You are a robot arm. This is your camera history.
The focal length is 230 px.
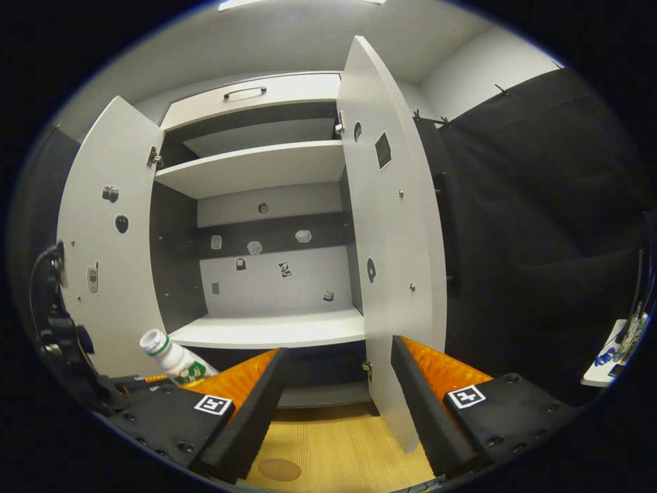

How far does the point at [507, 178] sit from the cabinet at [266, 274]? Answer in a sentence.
The distance is about 1.212 m.

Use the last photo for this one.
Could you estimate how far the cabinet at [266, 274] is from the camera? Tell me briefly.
Looks like 0.796 m.

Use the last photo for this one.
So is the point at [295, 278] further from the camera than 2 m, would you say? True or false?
False

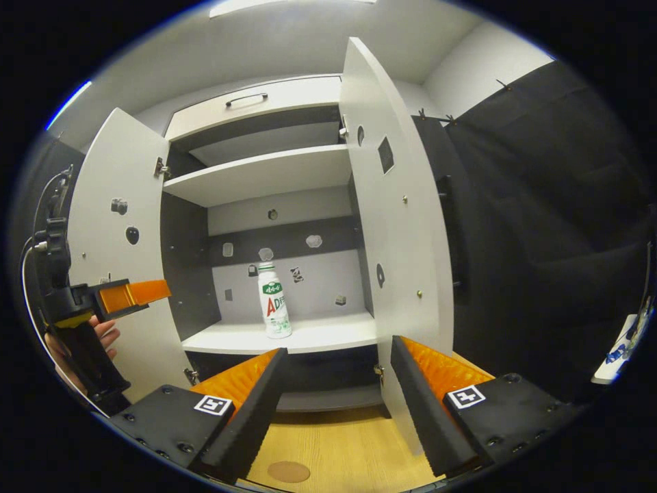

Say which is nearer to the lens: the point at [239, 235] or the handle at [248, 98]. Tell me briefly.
Closer: the handle at [248, 98]

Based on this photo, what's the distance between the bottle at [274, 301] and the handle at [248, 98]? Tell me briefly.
About 0.680 m apart.

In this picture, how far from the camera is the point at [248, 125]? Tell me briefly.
Maybe 0.517 m.

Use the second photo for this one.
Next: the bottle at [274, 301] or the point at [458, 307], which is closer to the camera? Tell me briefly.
Looks like the bottle at [274, 301].

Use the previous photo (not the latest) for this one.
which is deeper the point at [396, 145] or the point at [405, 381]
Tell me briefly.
Looks like the point at [396, 145].

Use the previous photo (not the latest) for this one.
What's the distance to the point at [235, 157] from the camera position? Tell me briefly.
Depth: 0.458 m.

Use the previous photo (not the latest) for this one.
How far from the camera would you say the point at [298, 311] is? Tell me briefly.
Depth: 0.749 m.

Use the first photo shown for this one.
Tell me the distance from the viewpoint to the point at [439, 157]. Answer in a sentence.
That's 1.034 m.

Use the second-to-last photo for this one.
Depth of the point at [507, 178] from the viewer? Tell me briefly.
About 0.755 m from the camera.

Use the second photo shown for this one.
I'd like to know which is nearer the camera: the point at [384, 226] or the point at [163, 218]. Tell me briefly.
Closer: the point at [384, 226]

